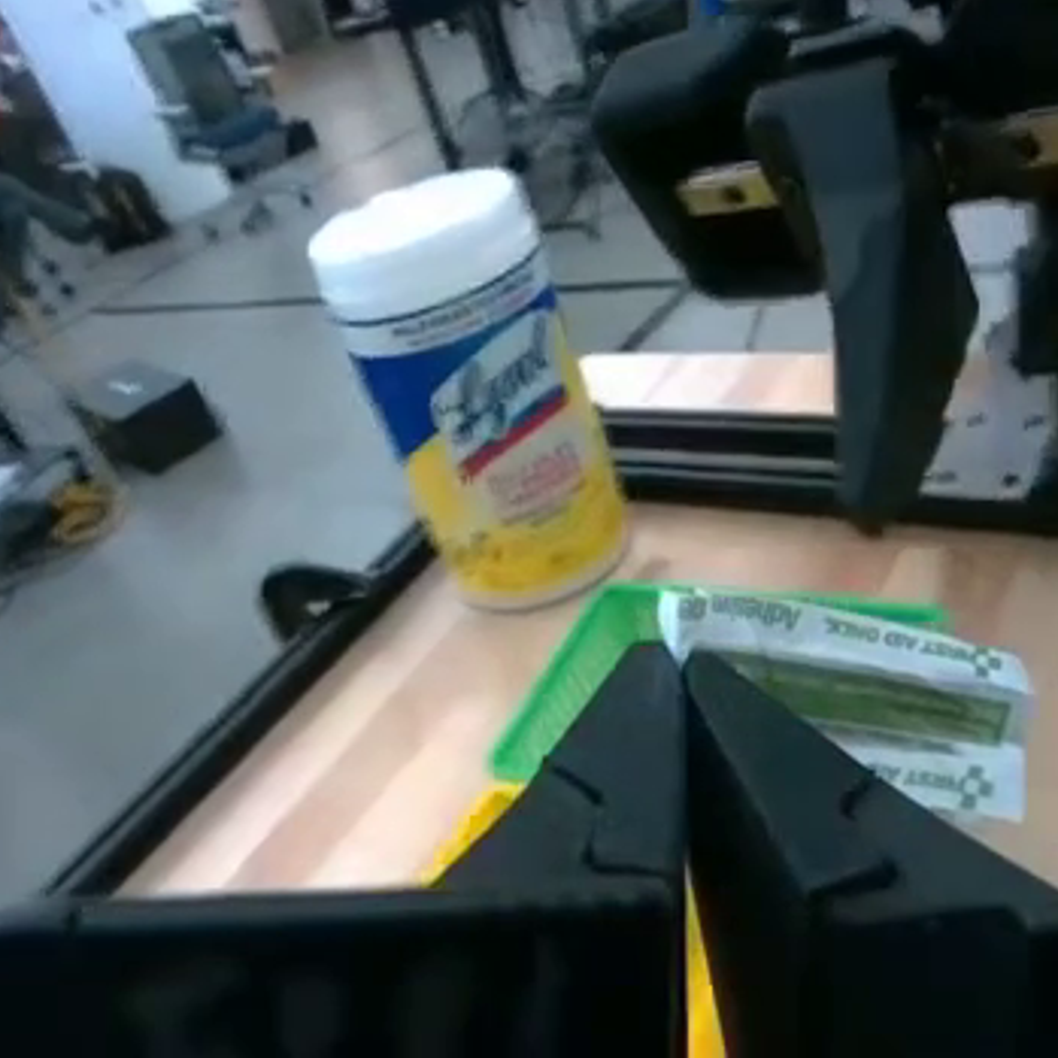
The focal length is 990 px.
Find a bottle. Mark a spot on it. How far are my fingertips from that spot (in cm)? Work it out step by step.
Where the fingertips would meet: pixel (691, 693), depth ≈ 11.0 cm
Bottle: pixel (431, 271), depth ≈ 43.5 cm
Forward = object depth − fingertip depth = 43.5 − 11.0 = 32.5 cm
Right of the fingertips ≈ -8.4 cm
Down from the fingertips ≈ -13.0 cm
Distance = √(forward² + right² + down²) = √(32.5² + (-8.4)² + (-13.0)²) = 36.0 cm
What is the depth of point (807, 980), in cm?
6.3
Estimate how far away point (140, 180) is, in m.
5.285
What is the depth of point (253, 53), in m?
5.409
